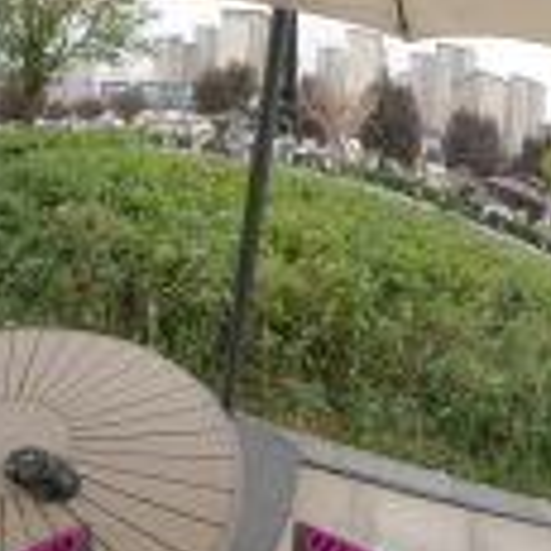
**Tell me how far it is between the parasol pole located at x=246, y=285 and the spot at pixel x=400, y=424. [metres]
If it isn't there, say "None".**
Around 1.13 m

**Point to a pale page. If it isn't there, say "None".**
None

